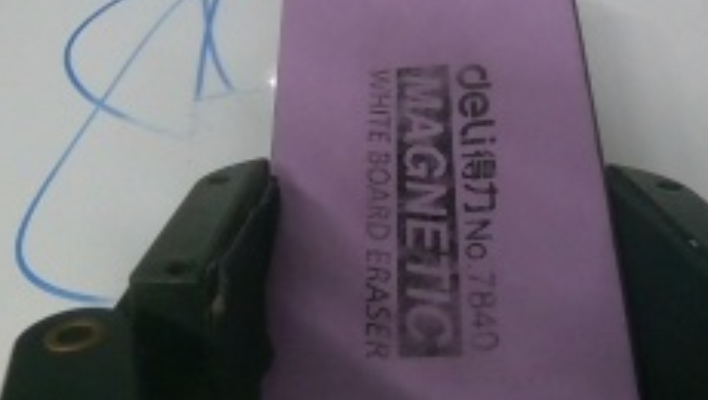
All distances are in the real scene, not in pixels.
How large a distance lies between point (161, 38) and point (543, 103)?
105mm

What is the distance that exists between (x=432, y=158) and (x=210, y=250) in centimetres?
3.2

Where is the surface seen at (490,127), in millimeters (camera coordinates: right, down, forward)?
(18, -10, 88)

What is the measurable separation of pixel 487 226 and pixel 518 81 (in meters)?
0.021

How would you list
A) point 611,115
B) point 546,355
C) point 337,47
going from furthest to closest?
point 611,115, point 337,47, point 546,355

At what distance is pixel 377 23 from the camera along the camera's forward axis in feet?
0.322

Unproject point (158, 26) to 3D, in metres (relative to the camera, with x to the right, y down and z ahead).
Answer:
(-0.048, -0.042, 0.163)

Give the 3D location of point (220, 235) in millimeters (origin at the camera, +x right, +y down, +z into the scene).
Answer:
(-15, 4, 77)

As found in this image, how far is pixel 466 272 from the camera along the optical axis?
0.270ft

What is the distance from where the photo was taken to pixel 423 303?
82mm

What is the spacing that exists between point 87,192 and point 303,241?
7.7 cm

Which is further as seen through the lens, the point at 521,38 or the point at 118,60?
the point at 118,60

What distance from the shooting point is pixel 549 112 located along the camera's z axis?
3.44 inches

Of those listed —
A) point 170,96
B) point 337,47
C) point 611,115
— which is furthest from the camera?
point 170,96

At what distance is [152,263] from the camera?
0.073m

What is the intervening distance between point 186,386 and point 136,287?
1.2 centimetres

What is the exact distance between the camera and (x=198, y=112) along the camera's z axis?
0.150 metres

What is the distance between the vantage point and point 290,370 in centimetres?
8.3

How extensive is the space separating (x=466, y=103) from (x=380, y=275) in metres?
0.026

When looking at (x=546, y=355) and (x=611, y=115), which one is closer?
(x=546, y=355)

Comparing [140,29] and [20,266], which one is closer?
[20,266]

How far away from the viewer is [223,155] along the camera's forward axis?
144 mm

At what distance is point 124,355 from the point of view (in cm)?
6.4
